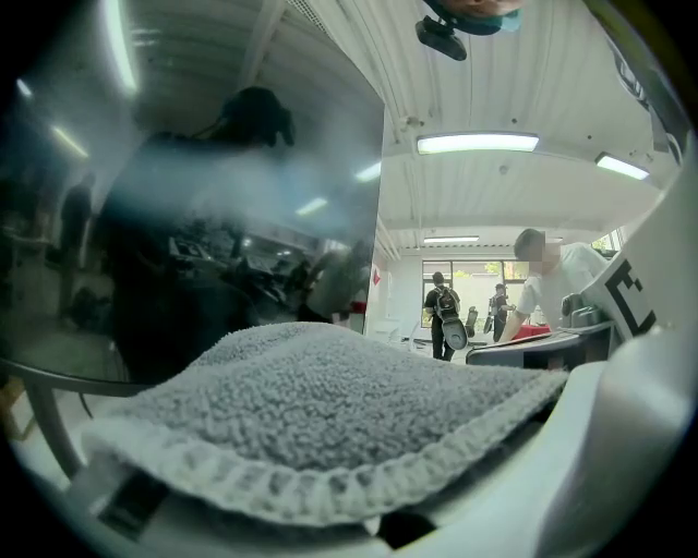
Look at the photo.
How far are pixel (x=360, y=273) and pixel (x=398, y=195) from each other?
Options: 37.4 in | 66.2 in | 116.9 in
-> 116.9 in
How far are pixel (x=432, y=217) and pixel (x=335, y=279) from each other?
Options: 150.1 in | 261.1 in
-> 150.1 in
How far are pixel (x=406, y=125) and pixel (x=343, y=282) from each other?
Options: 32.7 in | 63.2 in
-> 63.2 in
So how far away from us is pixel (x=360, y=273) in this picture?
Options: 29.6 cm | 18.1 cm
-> 29.6 cm
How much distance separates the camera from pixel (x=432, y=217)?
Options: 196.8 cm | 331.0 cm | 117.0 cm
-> 331.0 cm
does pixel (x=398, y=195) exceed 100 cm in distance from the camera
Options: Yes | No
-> Yes
